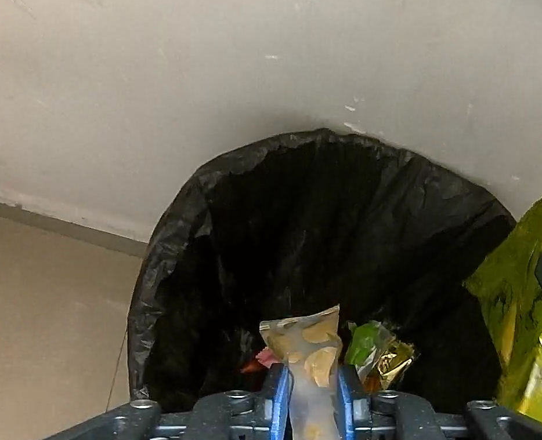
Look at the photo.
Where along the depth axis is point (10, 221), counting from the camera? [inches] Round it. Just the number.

25

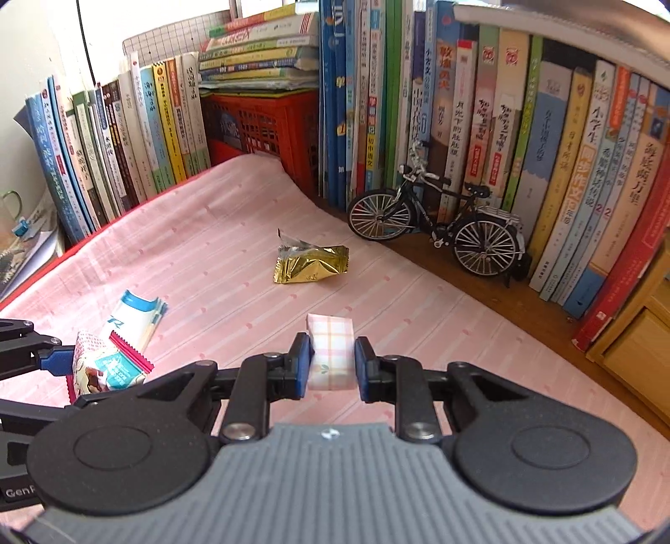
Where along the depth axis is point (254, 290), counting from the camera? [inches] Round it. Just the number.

11

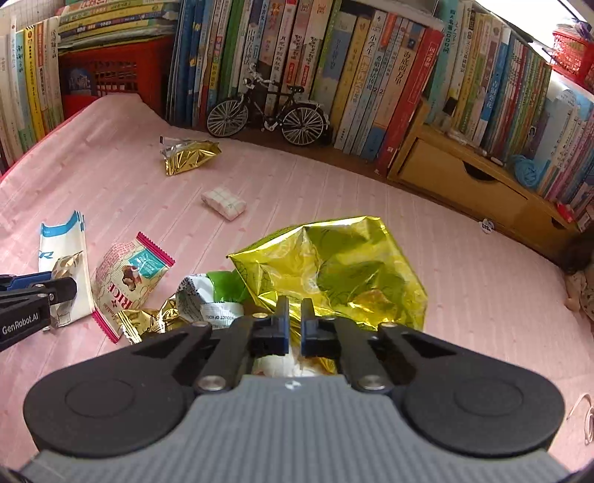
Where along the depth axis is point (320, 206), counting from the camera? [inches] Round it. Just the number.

12

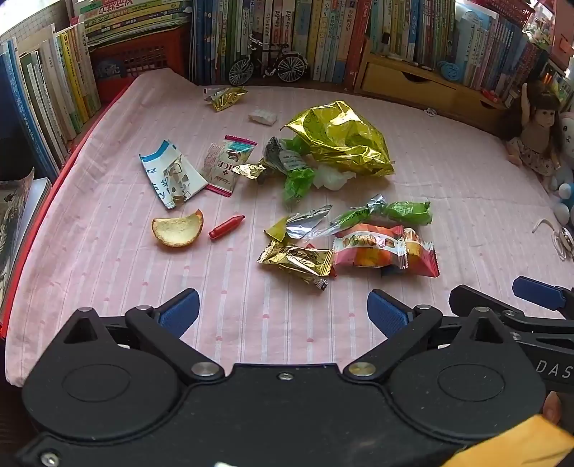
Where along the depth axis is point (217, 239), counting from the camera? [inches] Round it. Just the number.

12

